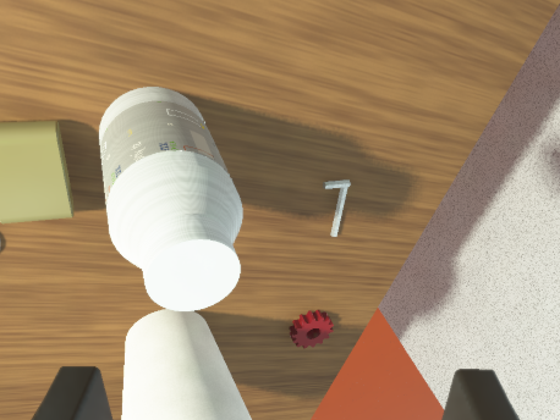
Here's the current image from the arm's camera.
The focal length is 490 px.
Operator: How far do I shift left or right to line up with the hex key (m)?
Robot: 0.034 to the right
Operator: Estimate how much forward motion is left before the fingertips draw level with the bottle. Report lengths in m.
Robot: 0.081
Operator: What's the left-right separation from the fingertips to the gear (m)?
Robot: 0.021 to the right
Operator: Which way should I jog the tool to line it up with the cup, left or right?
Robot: left
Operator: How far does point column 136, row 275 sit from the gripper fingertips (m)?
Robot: 0.198
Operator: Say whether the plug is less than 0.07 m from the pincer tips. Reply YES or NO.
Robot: NO
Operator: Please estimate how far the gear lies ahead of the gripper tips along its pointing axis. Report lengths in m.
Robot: 0.197
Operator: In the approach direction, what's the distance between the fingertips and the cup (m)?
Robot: 0.097
